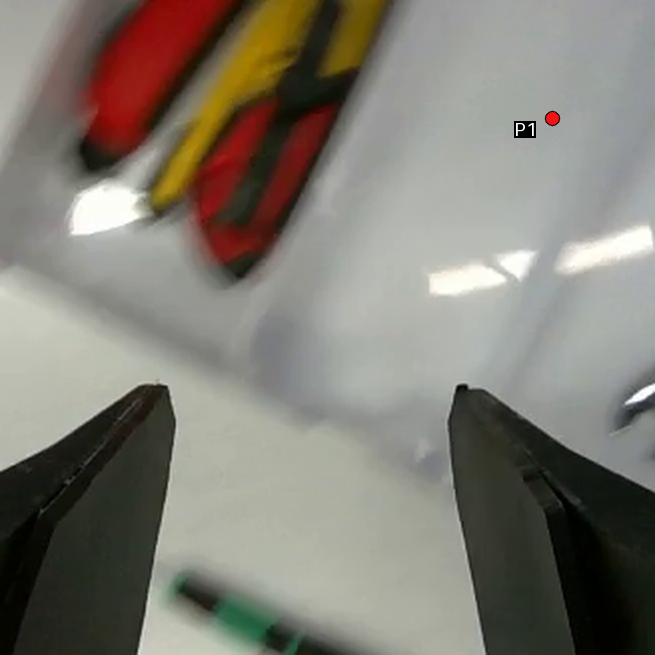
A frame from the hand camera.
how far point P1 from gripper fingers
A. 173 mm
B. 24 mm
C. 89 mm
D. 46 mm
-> A
